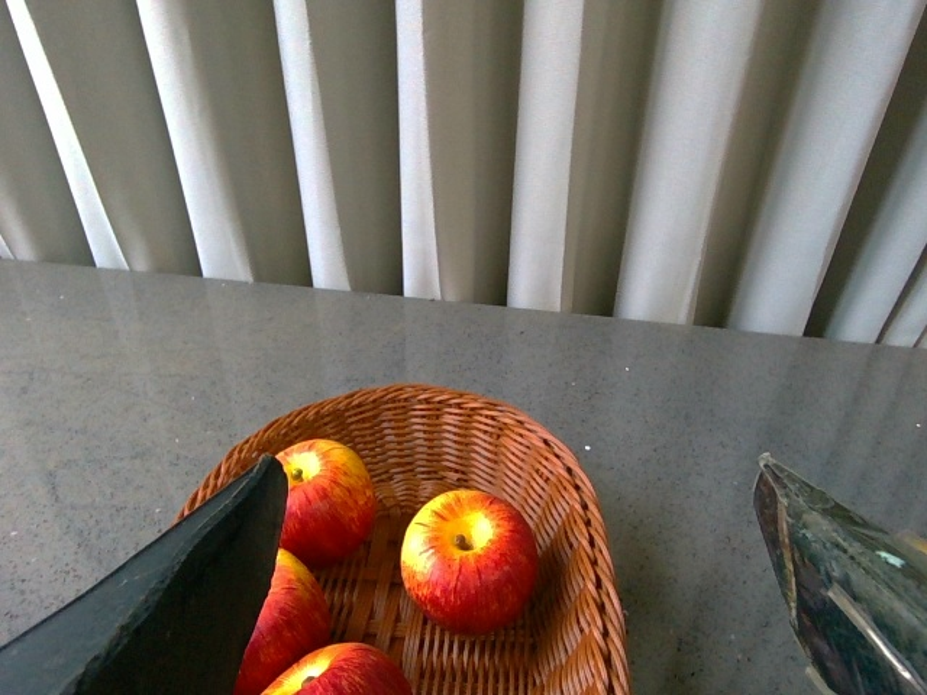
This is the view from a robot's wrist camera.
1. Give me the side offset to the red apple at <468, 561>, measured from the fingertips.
Estimate: 0.6 centimetres to the left.
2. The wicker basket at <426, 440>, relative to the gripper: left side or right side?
Pretty sure it's left.
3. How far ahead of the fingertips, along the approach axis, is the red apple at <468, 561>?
11.6 centimetres in the pointing direction.
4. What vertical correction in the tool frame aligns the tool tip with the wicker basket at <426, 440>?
Move the gripper 19.4 centimetres down.
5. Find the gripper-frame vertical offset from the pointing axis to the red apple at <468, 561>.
The red apple at <468, 561> is 15.9 centimetres down.
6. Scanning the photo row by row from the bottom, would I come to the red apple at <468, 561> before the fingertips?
Yes.
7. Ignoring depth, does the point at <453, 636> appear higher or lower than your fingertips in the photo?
In the photo, the point at <453, 636> appears lower than the fingertips.
